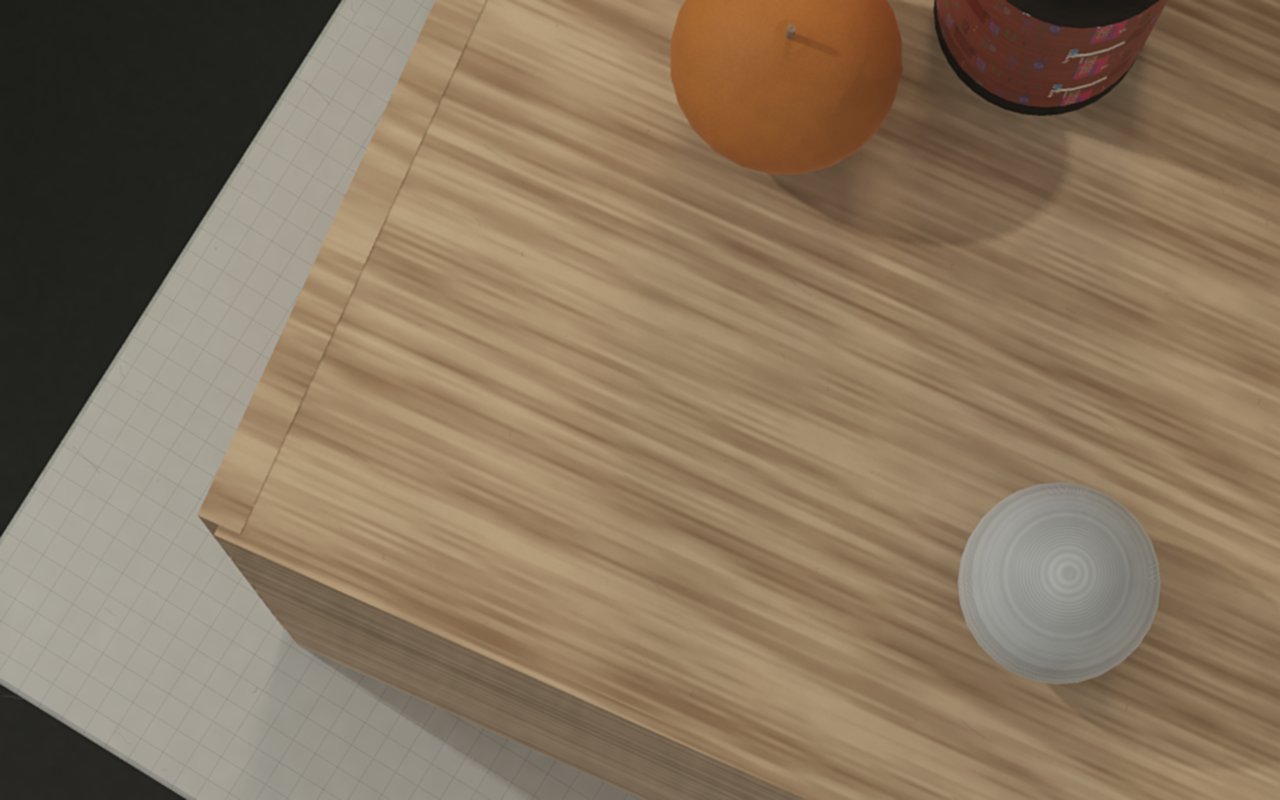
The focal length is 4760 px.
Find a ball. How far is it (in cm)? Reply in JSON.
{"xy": [1059, 583], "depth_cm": 144.1}
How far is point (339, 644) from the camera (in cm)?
178.1
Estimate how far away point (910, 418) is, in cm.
151.0
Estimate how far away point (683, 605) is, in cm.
150.2
